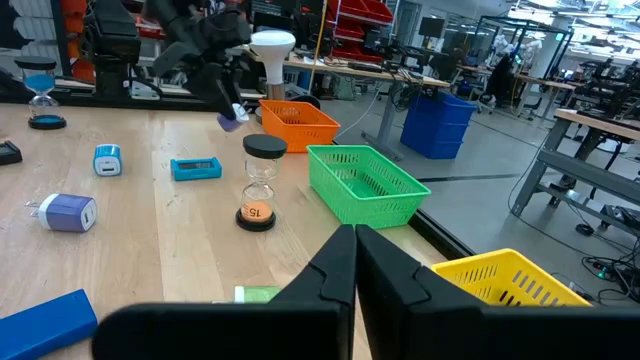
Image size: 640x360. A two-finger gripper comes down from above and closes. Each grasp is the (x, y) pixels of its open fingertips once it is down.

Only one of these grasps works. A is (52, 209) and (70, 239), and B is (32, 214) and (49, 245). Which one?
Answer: A

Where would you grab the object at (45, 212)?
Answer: [[35, 218], [101, 224]]

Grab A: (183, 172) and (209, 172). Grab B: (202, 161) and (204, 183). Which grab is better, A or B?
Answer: B

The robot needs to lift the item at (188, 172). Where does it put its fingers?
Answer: [[164, 173], [226, 171]]

